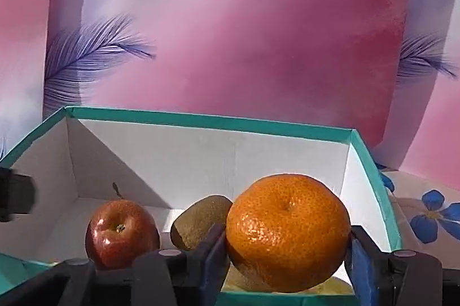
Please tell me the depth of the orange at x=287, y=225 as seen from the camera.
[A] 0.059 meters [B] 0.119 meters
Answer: B
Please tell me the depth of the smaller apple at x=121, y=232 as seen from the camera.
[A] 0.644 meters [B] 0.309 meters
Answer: B
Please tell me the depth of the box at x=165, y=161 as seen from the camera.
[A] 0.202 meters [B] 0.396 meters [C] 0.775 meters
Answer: B
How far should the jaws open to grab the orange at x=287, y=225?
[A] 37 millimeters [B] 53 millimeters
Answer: A
